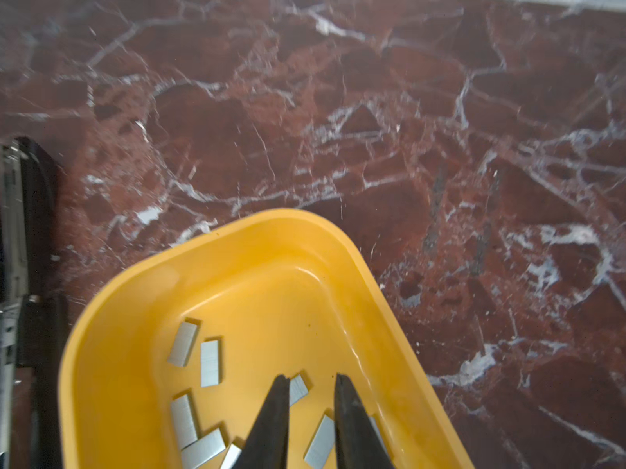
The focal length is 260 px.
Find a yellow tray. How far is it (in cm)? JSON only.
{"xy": [134, 291], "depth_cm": 15.5}
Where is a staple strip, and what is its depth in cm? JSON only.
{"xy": [299, 389], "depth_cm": 17.9}
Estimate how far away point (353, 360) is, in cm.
19.1
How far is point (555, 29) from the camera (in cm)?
33.8
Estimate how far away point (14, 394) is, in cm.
16.0
